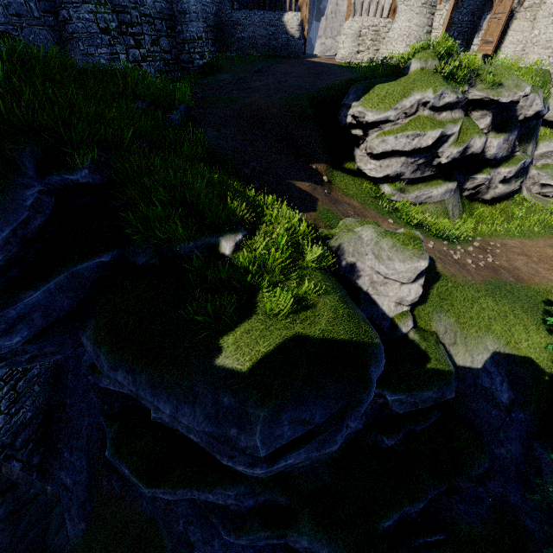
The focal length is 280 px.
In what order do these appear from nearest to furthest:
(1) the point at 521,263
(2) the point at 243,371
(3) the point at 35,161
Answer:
1. (2) the point at 243,371
2. (3) the point at 35,161
3. (1) the point at 521,263

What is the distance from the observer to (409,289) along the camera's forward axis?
900 cm

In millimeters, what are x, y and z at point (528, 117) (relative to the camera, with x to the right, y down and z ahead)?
(15870, -10045, 17422)

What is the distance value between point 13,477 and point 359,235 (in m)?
8.99

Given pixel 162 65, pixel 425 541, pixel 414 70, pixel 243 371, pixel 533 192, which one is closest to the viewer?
pixel 243 371

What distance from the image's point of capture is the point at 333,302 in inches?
241

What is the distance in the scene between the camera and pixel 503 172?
17734 millimetres

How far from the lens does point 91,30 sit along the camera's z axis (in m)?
11.9

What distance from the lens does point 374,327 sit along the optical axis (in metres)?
9.20

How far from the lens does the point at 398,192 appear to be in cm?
1548

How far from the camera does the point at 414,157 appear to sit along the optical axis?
14.3 metres

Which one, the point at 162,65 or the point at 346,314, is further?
the point at 162,65

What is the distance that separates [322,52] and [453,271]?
2749 inches

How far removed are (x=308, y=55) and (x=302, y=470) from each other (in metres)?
37.5

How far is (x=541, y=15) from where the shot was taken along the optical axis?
63.1 ft

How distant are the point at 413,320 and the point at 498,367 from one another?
409 centimetres

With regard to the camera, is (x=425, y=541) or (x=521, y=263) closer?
(x=425, y=541)

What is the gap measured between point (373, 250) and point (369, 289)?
4.22 feet

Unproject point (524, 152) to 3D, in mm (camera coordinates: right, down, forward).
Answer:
(18270, -9151, 20406)

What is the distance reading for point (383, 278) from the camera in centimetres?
877

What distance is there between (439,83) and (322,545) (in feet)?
61.6

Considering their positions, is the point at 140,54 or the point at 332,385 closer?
the point at 332,385

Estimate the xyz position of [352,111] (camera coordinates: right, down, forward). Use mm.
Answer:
(3820, -8359, 13969)
